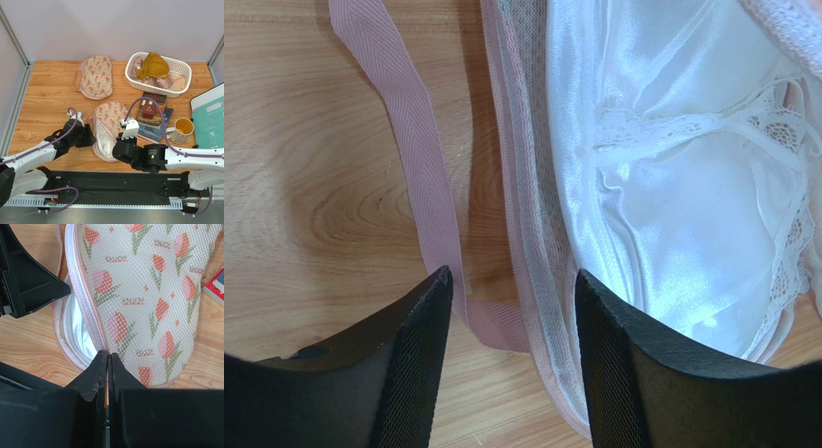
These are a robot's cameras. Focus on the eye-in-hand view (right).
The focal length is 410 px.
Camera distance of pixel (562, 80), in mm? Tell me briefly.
The depth of pixel (562, 80) is 150 millimeters.
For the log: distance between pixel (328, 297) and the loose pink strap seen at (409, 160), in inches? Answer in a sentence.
The Euclidean distance from pixel (328, 297) to the loose pink strap seen at (409, 160) measures 2.3 inches.
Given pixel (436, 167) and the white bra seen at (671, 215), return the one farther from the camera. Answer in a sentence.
Of pixel (436, 167) and the white bra seen at (671, 215), the camera is farther from the white bra seen at (671, 215).
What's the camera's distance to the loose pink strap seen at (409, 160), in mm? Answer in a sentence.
The loose pink strap seen at (409, 160) appears at a camera distance of 152 millimeters.
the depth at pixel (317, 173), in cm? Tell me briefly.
Pixel (317, 173) has a depth from the camera of 13.8 centimeters.
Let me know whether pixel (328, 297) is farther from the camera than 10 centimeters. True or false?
true
